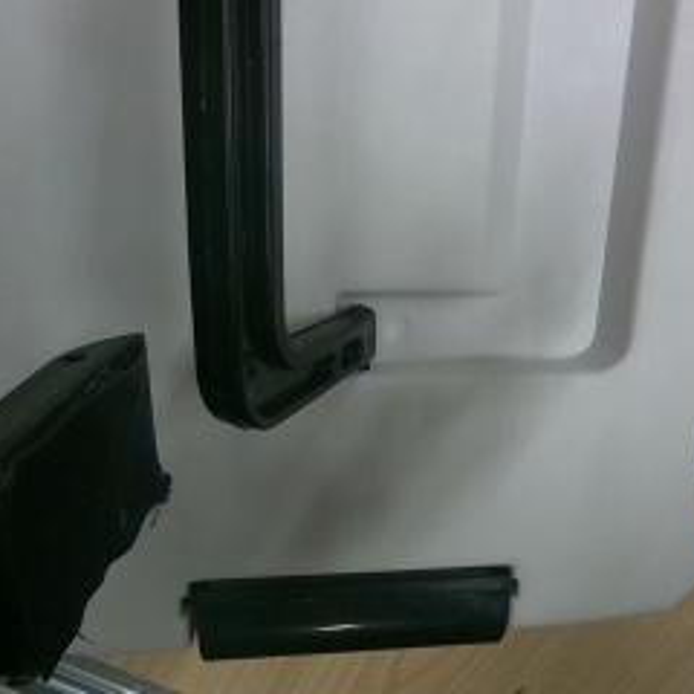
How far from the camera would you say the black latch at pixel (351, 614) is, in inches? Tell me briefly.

Roughly 5.2 inches from the viewpoint.

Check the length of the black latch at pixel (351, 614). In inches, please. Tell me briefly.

I'd put the black latch at pixel (351, 614) at 2.7 inches.

